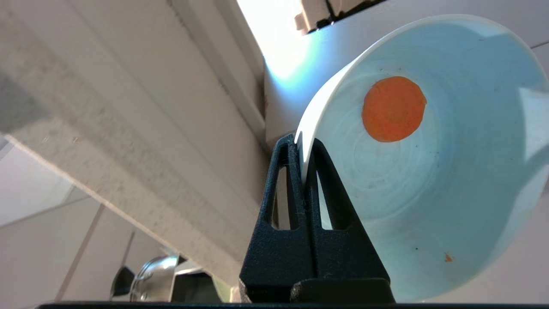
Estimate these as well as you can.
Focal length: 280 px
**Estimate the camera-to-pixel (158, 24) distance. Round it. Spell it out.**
Thirty-one centimetres

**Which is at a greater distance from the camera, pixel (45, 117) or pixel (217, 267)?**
Pixel (217, 267)

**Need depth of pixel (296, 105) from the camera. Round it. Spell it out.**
Fifty-seven centimetres

